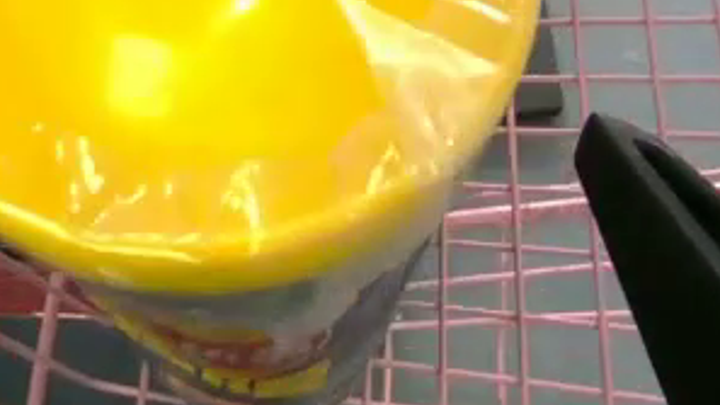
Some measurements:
Question: Looking at this photo, what's the depth of the surface at (241, 137) in inches?
Answer: 2.6 inches

Question: Quick check: how far is the surface at (100, 146) from the surface at (296, 231) in inches?
Answer: 0.7 inches

Question: am i right that the surface at (100, 146) is further from camera than the surface at (638, 166)
Answer: no

